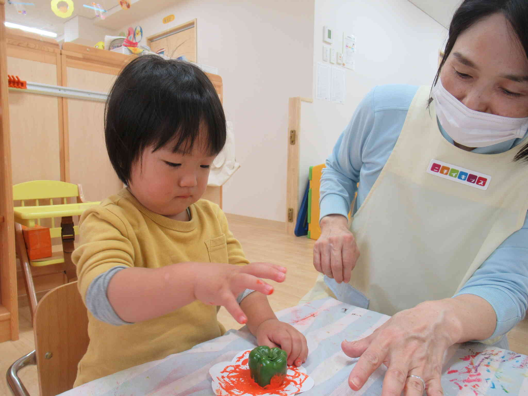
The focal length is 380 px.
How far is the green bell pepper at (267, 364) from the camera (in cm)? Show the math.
Edges: (267, 346), (267, 388)
Actual size ~ 6.5 cm
Apparent size = 388 - 346 = 42 px
Distance = focal length * actual size / apparent size = 380 * 6.5 / 42 = 58.8 cm
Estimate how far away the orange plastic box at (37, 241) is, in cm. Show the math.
Edges: (36, 226), (36, 260)
Actual size ~ 16.5 cm
Apparent size = 260 - 226 = 34 px
Distance = focal length * actual size / apparent size = 380 * 16.5 / 34 = 184.4 cm
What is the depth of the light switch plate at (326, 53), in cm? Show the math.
Edges: (326, 45), (326, 61)
Actual size ~ 16.6 cm
Apparent size = 61 - 45 = 16 px
Distance = focal length * actual size / apparent size = 380 * 16.6 / 16 = 394.3 cm
